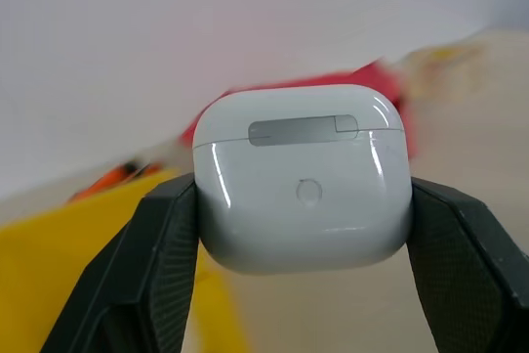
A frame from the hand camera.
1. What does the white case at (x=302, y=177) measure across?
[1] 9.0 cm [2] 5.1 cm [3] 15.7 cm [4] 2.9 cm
2
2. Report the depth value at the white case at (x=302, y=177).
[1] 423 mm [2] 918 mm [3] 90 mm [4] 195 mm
3
